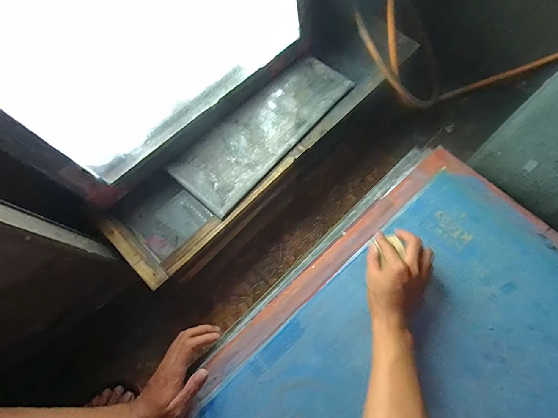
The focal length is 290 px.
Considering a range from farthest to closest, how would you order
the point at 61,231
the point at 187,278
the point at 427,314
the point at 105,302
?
the point at 105,302 > the point at 187,278 > the point at 427,314 > the point at 61,231

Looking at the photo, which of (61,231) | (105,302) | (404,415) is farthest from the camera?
(105,302)

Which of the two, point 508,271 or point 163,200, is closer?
point 508,271

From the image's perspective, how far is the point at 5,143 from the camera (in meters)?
0.363

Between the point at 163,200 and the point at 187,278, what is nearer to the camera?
the point at 187,278

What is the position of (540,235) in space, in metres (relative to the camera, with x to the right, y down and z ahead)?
(0.455, 0.045, 0.490)

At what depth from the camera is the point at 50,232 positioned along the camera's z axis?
0.390 m

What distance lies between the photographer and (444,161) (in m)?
0.559

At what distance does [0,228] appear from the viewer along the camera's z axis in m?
0.328

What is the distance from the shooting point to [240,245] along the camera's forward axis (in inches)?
24.81

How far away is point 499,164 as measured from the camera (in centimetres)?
52.9

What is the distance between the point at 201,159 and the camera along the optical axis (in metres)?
0.553

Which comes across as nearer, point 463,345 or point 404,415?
point 404,415

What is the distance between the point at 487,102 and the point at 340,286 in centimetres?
59.9

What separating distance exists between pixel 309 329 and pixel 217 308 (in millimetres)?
213

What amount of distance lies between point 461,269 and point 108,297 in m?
0.659

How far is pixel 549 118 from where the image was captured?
40.9 centimetres

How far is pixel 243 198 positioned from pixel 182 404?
31.3 centimetres

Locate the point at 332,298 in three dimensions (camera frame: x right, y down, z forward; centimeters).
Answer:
(8.9, 14.8, 48.4)

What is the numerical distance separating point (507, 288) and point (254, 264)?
17.87 inches

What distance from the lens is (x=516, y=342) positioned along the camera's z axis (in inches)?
17.27

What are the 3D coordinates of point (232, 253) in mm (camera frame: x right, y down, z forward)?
(-98, 95, 628)

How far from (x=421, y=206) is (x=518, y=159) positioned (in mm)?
177
